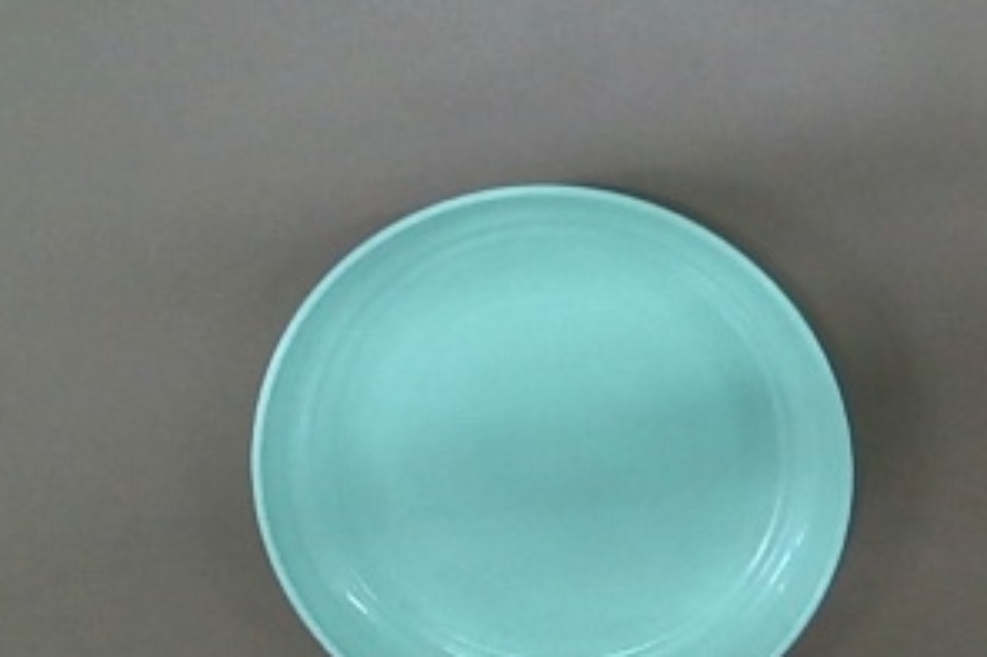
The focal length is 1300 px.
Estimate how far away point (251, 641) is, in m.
0.472
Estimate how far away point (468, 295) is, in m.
0.432
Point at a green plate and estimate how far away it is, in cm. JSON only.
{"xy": [555, 451], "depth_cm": 44.6}
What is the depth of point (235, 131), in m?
0.426
